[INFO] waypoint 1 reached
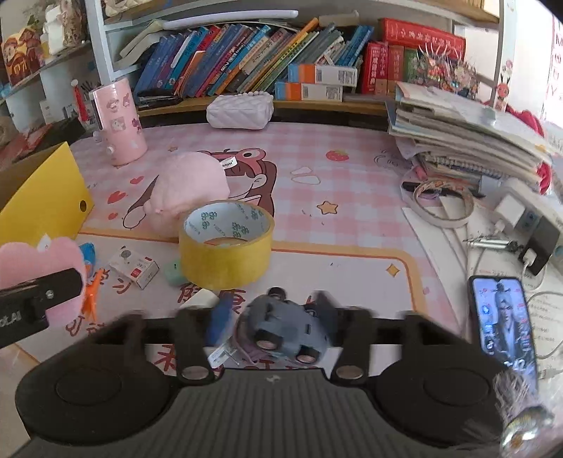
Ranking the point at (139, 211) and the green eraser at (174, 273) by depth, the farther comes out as the point at (139, 211).
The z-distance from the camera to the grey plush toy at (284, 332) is 12.4 centimetres.
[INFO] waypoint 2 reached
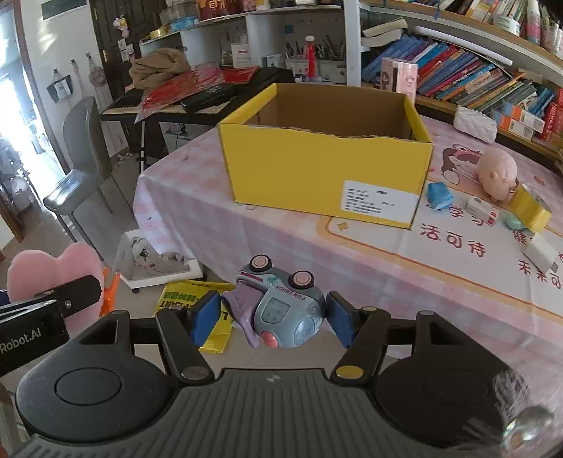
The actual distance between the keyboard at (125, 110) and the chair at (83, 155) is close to 53.1 centimetres.
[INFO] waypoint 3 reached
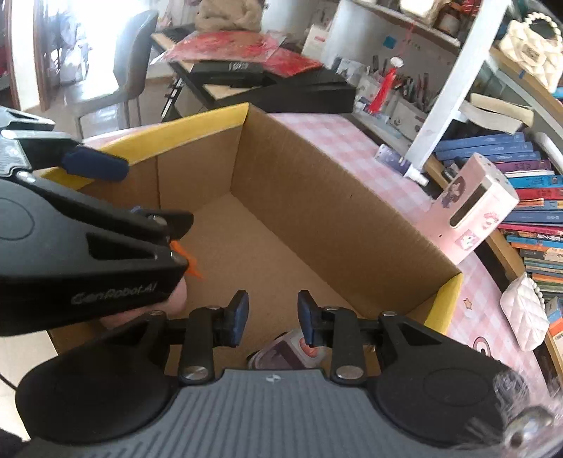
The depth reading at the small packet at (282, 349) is 17.1 centimetres.
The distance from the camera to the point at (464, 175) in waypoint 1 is 31.3 centimetres.
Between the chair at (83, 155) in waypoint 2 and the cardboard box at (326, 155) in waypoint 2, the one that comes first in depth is the cardboard box.
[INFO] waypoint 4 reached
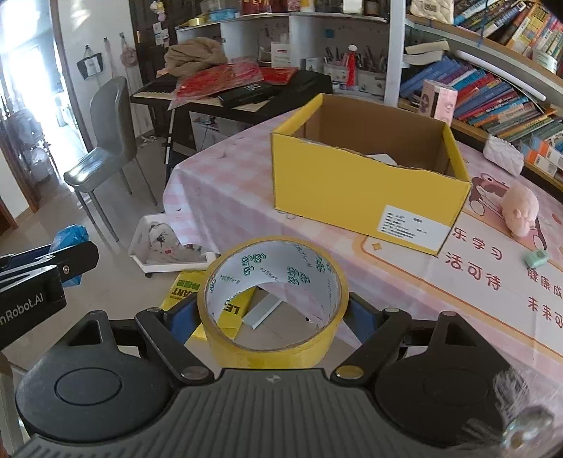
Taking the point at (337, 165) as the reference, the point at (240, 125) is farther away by 97.1 centimetres.
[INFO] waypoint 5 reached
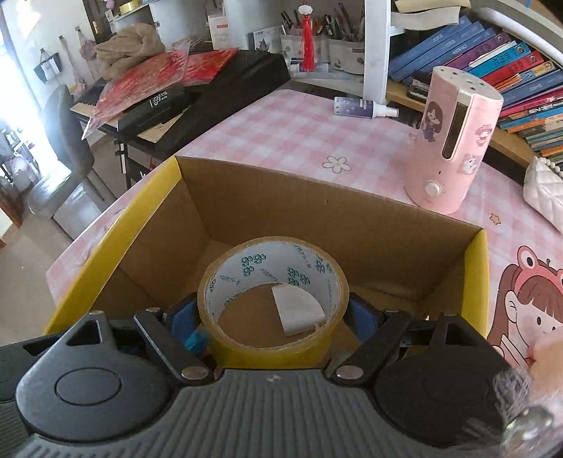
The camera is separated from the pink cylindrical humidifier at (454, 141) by 19.4 centimetres.
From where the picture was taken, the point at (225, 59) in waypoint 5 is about 51.6 centimetres away.
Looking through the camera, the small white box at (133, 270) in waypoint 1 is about 23.6 centimetres away.
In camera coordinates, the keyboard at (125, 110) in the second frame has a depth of 91.5 centimetres.
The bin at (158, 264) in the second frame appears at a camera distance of 120.7 centimetres.
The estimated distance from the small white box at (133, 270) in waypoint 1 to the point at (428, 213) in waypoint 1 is 33.6 centimetres.
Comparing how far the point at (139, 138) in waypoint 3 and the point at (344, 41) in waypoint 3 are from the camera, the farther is the point at (344, 41) in waypoint 3.
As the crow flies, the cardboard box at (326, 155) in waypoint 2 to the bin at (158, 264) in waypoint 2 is 114.8 centimetres.
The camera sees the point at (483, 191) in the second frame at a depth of 33.9 centimetres.
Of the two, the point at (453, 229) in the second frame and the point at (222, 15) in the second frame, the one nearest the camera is the point at (453, 229) in the second frame.
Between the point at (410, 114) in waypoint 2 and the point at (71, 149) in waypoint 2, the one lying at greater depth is the point at (71, 149) in waypoint 2.
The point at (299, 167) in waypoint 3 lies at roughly 21.9 centimetres from the camera.
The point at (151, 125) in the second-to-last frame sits 241.5 centimetres from the camera.
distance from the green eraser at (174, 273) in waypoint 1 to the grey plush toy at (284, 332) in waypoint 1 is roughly 14.5 centimetres
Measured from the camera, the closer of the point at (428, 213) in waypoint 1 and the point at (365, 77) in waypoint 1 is the point at (428, 213) in waypoint 1.
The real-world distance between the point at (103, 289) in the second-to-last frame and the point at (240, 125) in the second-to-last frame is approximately 111.4 centimetres.
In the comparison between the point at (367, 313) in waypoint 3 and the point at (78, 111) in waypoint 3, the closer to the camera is the point at (367, 313) in waypoint 3.
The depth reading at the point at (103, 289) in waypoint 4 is 115.7 centimetres.
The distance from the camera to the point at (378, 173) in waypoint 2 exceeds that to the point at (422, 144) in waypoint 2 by 4.0 centimetres.
